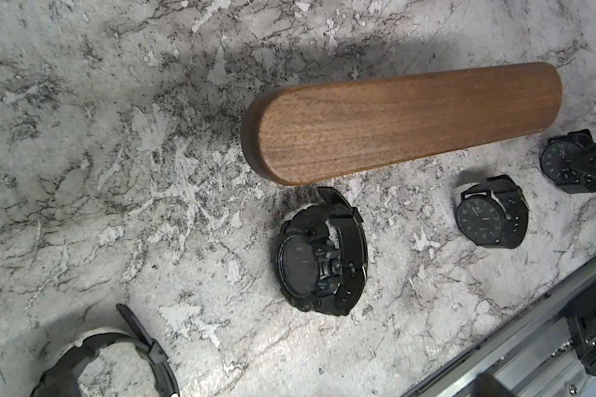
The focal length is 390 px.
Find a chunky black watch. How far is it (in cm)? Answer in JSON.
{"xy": [491, 213], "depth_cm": 32.1}
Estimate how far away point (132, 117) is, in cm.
24.6
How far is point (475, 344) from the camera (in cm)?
34.1
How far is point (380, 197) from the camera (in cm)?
31.7
